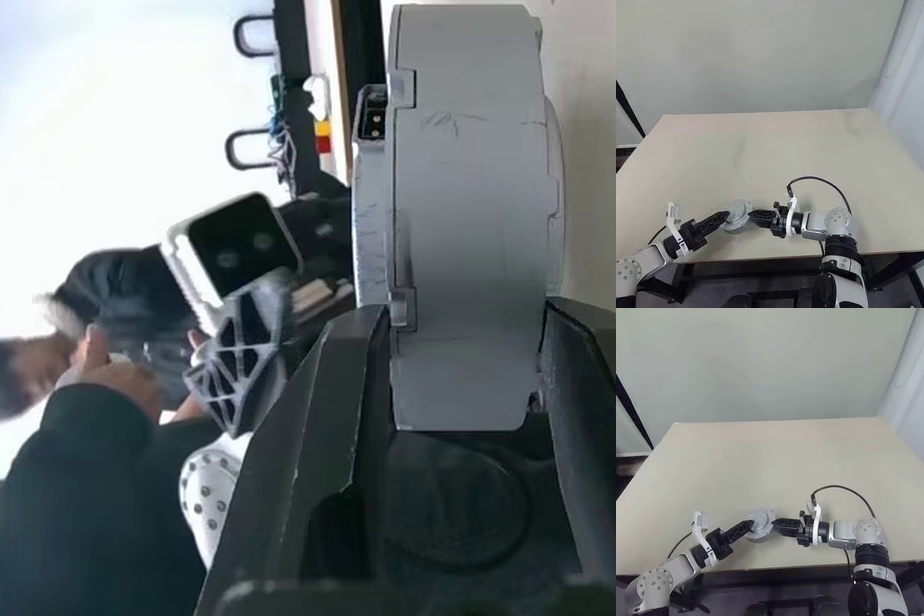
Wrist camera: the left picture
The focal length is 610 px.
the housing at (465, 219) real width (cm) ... 3.4
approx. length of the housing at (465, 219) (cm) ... 8.0
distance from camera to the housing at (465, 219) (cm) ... 9.4
